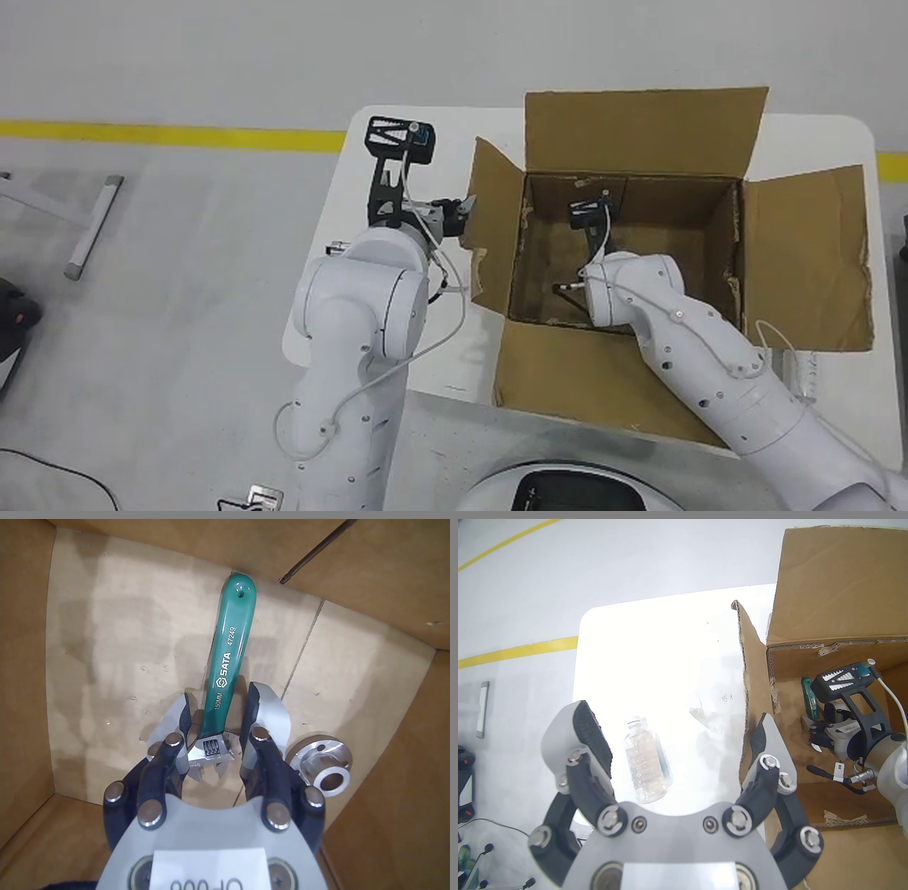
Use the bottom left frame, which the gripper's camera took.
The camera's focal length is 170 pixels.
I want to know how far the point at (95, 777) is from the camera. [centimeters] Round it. Around 15 cm
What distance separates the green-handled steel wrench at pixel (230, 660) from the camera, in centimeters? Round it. Around 11 cm
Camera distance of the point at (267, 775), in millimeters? Around 69 mm
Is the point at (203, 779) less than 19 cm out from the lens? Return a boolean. True
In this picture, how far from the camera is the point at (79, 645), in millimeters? Around 111 mm
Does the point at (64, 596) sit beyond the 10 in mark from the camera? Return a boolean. False
